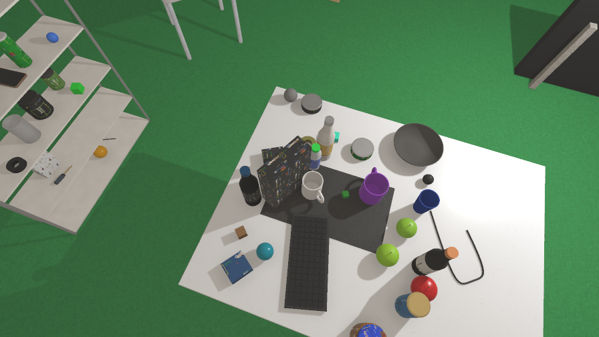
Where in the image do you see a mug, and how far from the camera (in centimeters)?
(374, 186), 115.8 centimeters

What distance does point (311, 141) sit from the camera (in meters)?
1.221

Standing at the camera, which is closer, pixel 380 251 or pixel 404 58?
pixel 380 251

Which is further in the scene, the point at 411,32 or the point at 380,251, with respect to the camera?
the point at 411,32

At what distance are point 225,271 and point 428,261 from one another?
61.1 cm

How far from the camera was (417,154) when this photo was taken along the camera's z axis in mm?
1223

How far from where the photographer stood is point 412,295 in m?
0.889

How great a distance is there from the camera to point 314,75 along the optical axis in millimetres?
2167

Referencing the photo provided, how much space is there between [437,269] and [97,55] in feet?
8.044

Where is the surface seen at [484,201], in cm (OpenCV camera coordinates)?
(66.9, 12.0, 114.9)

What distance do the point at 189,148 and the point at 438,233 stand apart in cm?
143.1

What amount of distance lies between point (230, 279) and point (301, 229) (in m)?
0.271

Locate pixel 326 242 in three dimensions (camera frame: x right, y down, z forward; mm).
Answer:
(90, 245, 1055)

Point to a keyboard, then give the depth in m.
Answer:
(308, 263), 1.025 m

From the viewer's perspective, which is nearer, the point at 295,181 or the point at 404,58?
the point at 295,181

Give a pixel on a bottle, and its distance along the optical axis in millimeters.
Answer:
[433, 261], 900 millimeters

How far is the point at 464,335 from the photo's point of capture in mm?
958

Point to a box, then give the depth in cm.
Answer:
[284, 171], 93.2 cm

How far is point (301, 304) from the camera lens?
968mm

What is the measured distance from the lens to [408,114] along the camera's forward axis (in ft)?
6.710

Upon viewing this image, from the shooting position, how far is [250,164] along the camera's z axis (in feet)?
3.907
